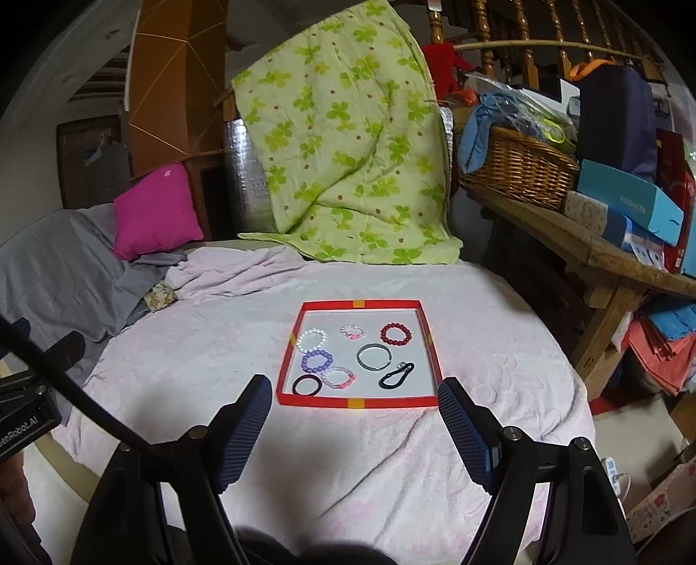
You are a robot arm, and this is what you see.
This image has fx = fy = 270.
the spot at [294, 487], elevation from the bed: 0.0 cm.
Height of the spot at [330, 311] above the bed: 1.5 cm.
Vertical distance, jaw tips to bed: 25.4 cm.
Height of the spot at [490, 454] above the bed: 27.9 cm.
